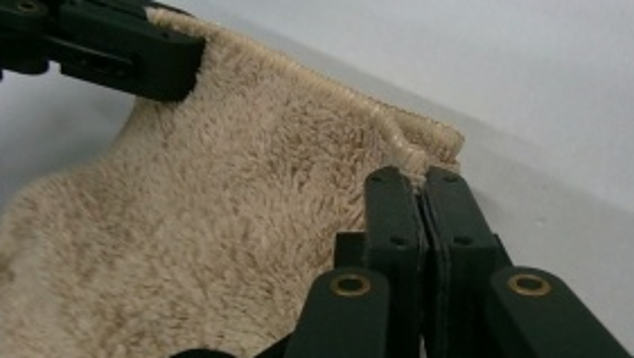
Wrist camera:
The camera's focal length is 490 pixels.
Operator: Checking: how far is the point at x=465, y=115 from my camera right now? Answer in cm.
Robot: about 14.3 cm
Operator: What's the spatial distance between the point at x=222, y=296 and the point at x=465, y=115? Answer in cm.
Robot: about 8.5 cm
Operator: How much deeper does the point at x=93, y=120 sit in the image than the point at x=147, y=320? Answer in cm.
Robot: about 9.0 cm
Operator: Which is further off, the point at x=222, y=273 or the point at x=134, y=194?
Robot: the point at x=134, y=194
Operator: How much distance separates the camera from the point at x=393, y=183? Answer in cm.
Robot: about 9.4 cm
Operator: What's the straight distance from the point at x=222, y=273 over to the point at x=147, y=320? Answer in cm.
Robot: about 2.3 cm
